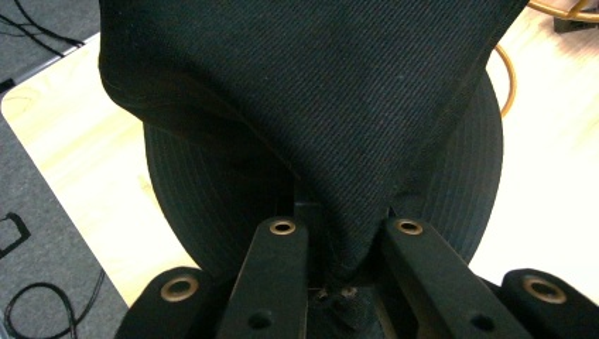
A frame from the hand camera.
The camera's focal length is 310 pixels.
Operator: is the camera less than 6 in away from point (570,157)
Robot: No.
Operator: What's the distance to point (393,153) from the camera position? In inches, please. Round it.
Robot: Approx. 3 in.
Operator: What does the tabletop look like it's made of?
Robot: It seems to be made of pale wood or a wood-look laminate.
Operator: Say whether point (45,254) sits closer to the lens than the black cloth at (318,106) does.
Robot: No.
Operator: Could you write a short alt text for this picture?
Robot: A robot gripper pinches a dark fabric hat above a light wood-look table.
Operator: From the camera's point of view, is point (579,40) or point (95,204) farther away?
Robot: Point (579,40).
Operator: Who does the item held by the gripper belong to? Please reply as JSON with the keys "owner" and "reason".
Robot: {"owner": null, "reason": "The photo doesn't show who it belongs to, so I can't tell."}
